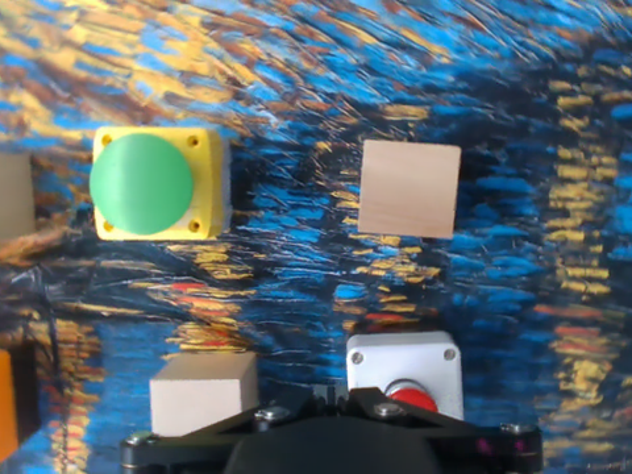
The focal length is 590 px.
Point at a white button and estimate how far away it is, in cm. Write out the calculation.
Location: (403, 375)
Endpoints: (346, 375), (461, 375)
Span in the image = 461 − 346 = 115 px
Physical span ≈ 7.1 cm
Distance from the camera = focal length × physical span / span in the image = 590 × 7.1 / 115 = 36.4 cm
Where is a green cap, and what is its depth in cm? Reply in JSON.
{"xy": [144, 178], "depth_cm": 34.9}
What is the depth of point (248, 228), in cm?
43.6
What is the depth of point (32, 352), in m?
0.447
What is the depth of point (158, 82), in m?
0.428
